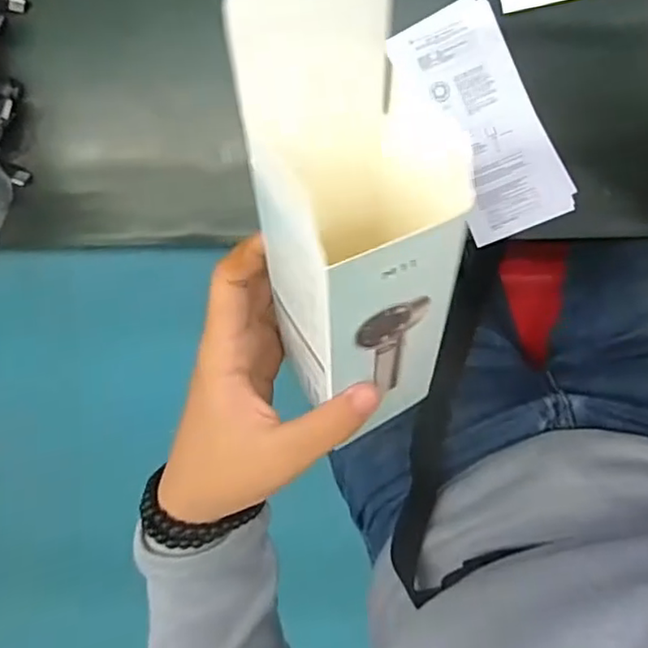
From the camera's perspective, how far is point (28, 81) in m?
0.36

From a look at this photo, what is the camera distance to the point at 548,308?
1.828 ft

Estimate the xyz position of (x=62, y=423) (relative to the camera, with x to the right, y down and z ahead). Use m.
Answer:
(-0.493, 0.166, 1.360)

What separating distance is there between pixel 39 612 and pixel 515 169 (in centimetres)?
141.7

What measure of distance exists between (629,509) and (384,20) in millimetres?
326

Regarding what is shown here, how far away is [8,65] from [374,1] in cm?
26.1

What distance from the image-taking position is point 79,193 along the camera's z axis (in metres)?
0.38

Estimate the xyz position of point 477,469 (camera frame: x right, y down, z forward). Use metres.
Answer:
(0.108, 0.092, 0.442)

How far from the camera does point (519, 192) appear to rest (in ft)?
1.04

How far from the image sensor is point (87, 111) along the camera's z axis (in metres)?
0.36

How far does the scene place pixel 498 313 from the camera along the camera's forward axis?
0.56m

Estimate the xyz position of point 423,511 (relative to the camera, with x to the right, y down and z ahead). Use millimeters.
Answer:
(70, 117, 445)

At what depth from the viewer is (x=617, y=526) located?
1.265 feet

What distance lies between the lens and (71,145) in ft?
1.21

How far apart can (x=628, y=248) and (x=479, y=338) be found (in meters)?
0.14

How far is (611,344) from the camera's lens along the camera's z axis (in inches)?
18.55

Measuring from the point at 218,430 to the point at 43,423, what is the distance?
1.16m
